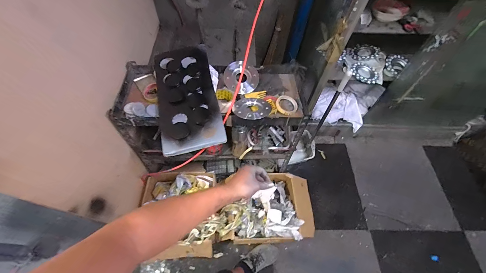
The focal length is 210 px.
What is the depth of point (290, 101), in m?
0.898
